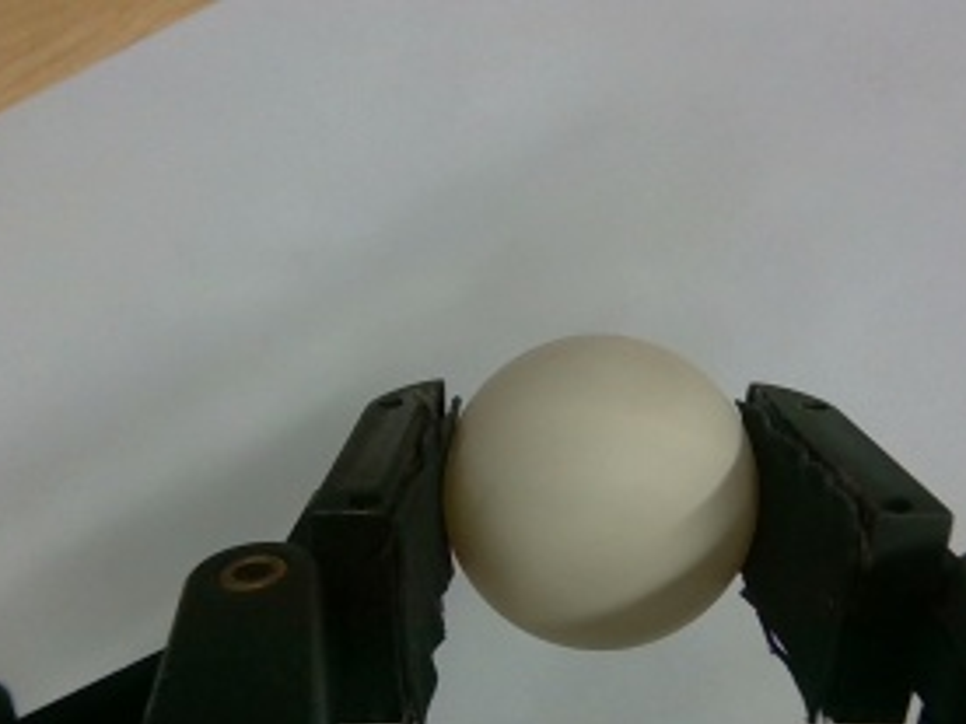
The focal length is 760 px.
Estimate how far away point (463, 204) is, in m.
0.234
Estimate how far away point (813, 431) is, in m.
0.088
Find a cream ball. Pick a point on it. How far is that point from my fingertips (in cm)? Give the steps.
Where the fingertips would meet: pixel (589, 470), depth ≈ 11.4 cm
Cream ball: pixel (600, 491), depth ≈ 8.4 cm
Forward = object depth - fingertip depth = 8.4 - 11.4 = -3.0 cm
Right of the fingertips ≈ -0.1 cm
Down from the fingertips ≈ 0.0 cm
Straight-line distance = sqrt(forward^2 + right^2 + down^2) = sqrt((-3.0)^2 + (-0.1)^2 + 0.0^2) = 3.0 cm
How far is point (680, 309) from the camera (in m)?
0.231
